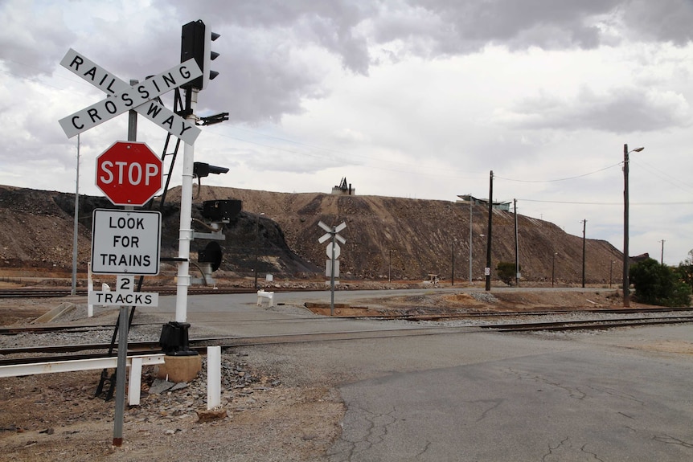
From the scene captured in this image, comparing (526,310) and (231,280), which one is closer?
(526,310)

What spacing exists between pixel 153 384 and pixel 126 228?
14.5 feet

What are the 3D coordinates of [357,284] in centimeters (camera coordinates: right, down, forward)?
(122, 604, 6738)

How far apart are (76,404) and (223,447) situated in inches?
151

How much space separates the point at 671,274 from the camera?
1828 inches

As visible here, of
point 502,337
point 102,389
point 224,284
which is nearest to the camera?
point 102,389

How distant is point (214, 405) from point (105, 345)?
6361 millimetres

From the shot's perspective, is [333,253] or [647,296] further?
[647,296]

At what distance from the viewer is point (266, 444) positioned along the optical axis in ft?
19.2

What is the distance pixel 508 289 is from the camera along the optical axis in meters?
48.9

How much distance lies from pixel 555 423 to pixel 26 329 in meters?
14.3

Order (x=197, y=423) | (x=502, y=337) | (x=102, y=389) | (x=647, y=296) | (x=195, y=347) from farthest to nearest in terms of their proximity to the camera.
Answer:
(x=647, y=296), (x=502, y=337), (x=195, y=347), (x=102, y=389), (x=197, y=423)

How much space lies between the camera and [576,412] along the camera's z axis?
7.15 meters

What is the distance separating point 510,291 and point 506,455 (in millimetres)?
40377

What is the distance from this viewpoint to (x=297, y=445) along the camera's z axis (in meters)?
5.81

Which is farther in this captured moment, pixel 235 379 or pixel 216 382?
pixel 235 379

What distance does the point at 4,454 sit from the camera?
595 centimetres

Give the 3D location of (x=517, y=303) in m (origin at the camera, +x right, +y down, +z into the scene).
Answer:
(11.17, 4.73, 39.28)

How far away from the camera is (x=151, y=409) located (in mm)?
8055

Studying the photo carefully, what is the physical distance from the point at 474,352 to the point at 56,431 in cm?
828

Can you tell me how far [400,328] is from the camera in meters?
18.1

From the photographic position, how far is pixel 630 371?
10.3 m

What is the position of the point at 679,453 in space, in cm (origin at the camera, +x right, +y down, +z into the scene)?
(313, 210, 565)
